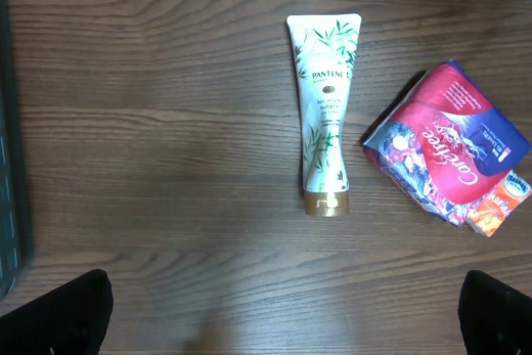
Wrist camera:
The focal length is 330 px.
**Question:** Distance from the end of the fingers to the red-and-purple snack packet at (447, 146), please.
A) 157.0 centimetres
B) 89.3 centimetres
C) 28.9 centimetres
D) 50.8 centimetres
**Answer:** C)

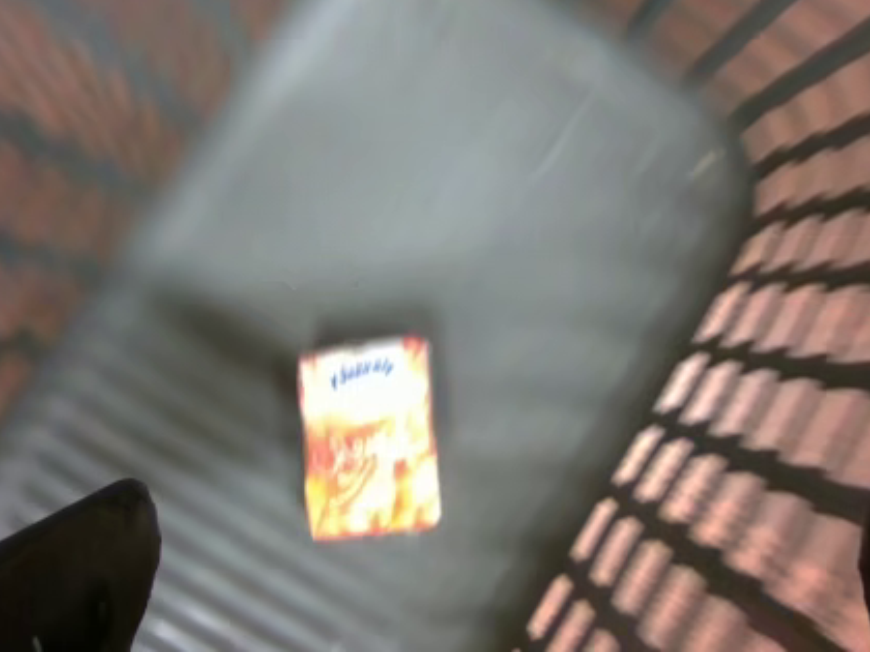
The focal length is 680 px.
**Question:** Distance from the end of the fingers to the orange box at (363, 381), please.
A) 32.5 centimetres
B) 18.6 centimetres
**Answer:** B)

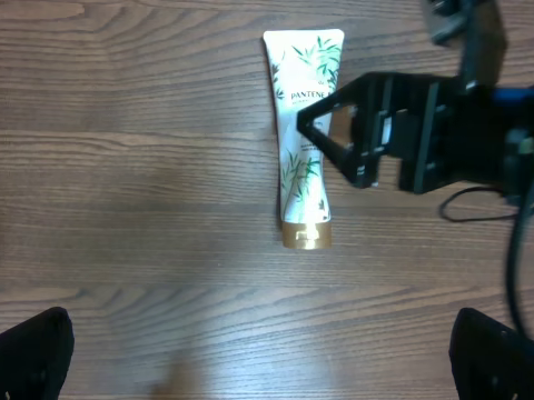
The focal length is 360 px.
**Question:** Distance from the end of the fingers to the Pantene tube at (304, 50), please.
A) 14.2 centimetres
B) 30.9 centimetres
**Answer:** B)

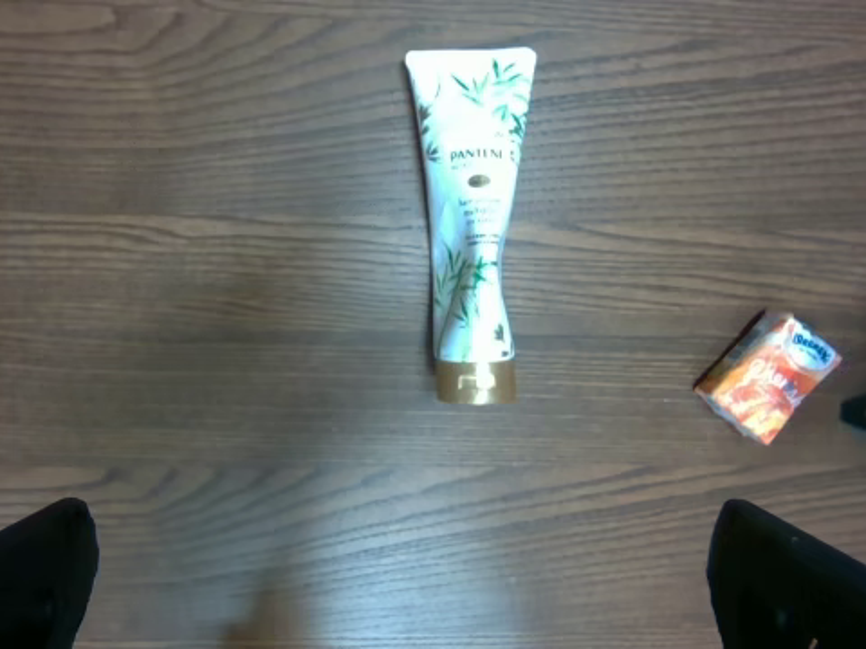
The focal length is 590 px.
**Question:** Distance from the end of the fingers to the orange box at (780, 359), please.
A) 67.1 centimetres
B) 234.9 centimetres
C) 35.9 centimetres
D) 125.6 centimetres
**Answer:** C)

